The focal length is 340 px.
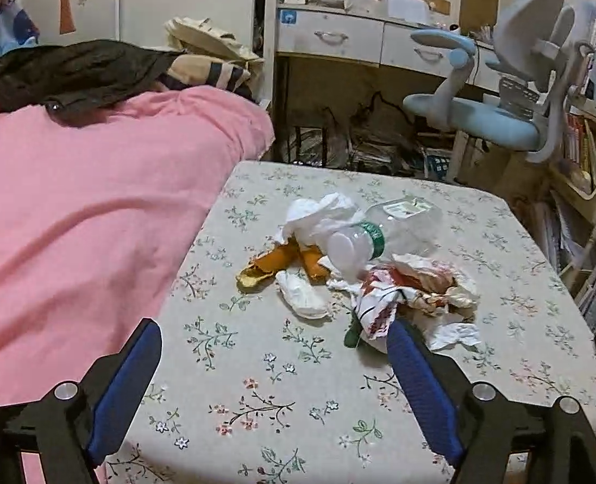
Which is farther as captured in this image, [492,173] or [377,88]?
[377,88]

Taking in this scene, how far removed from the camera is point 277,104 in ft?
4.533

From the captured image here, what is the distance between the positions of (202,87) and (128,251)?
0.583 m

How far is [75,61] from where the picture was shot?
0.723 meters

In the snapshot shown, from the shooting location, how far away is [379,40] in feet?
3.672

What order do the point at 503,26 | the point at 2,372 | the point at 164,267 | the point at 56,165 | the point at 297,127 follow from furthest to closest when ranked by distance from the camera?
1. the point at 297,127
2. the point at 503,26
3. the point at 56,165
4. the point at 164,267
5. the point at 2,372

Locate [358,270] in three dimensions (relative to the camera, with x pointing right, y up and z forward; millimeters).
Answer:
(60, -28, 326)

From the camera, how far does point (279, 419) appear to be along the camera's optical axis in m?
0.212

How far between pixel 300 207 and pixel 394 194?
0.254m

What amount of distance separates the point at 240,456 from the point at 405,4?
1916 mm

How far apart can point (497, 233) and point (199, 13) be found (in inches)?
48.77

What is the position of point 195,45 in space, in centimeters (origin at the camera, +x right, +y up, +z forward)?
(-34.0, 67.3, 96.4)

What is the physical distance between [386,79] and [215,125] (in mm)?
1347

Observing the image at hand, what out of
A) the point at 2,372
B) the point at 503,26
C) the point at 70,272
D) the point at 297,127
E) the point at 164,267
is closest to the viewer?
the point at 2,372

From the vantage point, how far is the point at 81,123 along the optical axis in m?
0.525

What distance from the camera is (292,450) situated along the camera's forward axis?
0.192m

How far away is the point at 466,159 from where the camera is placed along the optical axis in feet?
3.122

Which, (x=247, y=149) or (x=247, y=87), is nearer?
(x=247, y=149)

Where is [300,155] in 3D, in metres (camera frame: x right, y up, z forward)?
(0.013, 0.420, 1.588)

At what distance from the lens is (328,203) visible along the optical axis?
33.3 cm

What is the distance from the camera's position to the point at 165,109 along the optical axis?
655 millimetres

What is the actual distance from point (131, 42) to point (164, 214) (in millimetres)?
1172

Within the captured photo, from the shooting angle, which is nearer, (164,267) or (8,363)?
(8,363)
